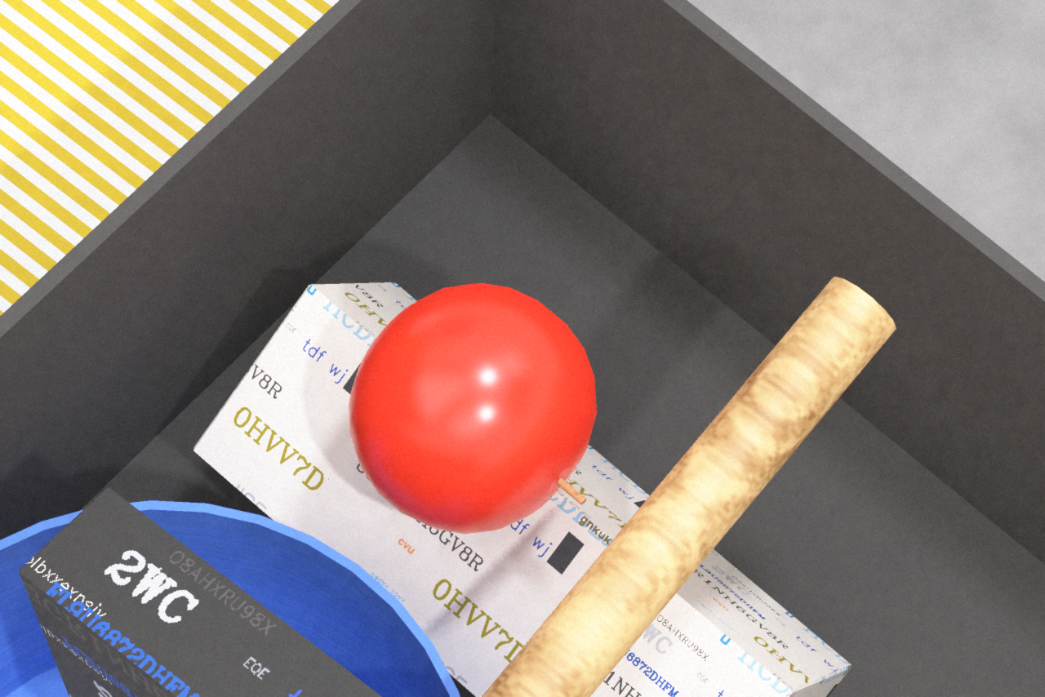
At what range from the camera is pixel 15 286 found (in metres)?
1.278

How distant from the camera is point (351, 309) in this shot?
3.851 feet

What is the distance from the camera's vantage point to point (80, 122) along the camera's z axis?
130.6cm

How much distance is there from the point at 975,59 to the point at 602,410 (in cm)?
117.0

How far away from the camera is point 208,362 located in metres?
1.245

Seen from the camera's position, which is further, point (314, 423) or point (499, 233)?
point (499, 233)

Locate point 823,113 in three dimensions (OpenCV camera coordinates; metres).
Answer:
(0.094, -0.074, 1.122)

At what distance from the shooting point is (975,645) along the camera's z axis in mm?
1228

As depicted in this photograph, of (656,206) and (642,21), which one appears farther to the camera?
(656,206)

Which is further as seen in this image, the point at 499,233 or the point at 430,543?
the point at 499,233

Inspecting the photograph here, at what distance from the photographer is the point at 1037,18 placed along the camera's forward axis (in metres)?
2.392

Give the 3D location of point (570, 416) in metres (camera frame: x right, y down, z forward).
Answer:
(0.015, 0.021, 1.088)

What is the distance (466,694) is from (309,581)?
9.9cm

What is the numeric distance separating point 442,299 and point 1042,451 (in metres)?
0.218

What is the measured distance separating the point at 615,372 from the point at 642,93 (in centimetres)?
11.6

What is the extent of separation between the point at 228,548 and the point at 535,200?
0.710 ft

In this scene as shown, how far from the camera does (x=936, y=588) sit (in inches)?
48.68

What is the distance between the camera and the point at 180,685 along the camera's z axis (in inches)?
39.97

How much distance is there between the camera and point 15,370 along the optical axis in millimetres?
1110

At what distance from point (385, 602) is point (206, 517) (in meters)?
0.064

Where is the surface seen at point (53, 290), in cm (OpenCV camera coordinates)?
(-14.3, -1.8, 109.2)
